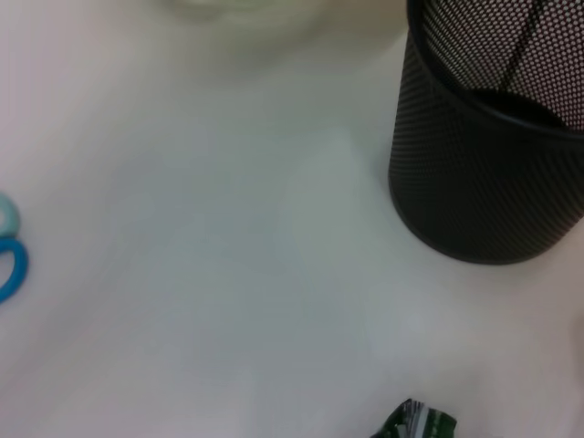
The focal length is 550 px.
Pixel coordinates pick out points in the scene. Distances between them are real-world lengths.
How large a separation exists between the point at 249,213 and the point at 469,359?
10.7cm

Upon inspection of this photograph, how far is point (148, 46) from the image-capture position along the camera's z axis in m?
0.28

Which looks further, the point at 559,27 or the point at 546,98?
the point at 546,98

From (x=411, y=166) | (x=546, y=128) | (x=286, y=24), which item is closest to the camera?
(x=546, y=128)

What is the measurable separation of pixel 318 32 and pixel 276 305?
0.14 metres

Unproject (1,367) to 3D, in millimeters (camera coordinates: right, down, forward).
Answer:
(-121, 60, 227)

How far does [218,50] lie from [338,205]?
10.4 centimetres

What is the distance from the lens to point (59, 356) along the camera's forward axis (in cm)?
22.7

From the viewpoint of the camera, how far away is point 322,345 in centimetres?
21.8

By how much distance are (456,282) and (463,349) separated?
0.03 metres

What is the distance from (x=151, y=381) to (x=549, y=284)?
0.16m

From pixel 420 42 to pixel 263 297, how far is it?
122 mm

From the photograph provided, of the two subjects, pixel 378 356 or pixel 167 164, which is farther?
pixel 167 164

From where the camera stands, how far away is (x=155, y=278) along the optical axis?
235 millimetres

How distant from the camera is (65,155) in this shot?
0.861 feet

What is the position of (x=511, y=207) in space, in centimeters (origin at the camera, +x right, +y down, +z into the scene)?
(6.7, -0.4, 17.6)

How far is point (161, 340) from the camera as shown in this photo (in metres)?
0.23

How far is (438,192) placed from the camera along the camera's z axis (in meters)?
0.19

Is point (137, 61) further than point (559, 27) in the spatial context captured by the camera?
Yes

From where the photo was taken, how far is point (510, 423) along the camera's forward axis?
0.20 metres

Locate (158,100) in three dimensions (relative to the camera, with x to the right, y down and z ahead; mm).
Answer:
(-68, -58, 269)

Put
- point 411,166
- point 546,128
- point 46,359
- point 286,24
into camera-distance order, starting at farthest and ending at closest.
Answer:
1. point 286,24
2. point 46,359
3. point 411,166
4. point 546,128

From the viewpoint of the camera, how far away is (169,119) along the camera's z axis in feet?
0.87
